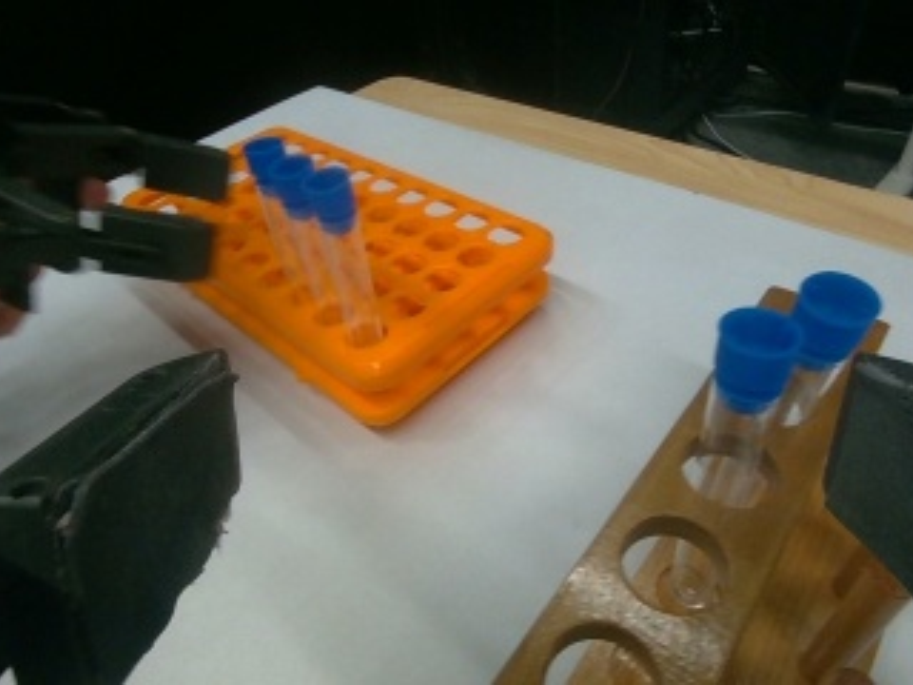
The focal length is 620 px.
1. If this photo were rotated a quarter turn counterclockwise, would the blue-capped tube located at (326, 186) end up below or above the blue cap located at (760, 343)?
below
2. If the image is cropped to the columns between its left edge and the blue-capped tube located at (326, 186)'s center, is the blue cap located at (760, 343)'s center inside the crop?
no
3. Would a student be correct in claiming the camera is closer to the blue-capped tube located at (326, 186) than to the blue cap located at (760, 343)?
no
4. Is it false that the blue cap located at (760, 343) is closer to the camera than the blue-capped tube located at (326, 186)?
no
